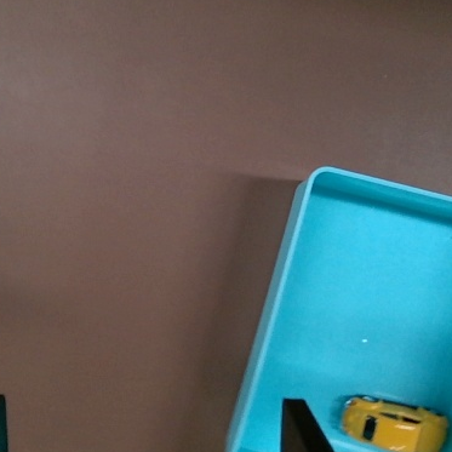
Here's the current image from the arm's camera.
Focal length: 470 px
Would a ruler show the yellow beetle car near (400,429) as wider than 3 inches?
no

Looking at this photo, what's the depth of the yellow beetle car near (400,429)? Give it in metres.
Roughly 0.470 metres.

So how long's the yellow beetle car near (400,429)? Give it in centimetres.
Probably 10.5 centimetres.

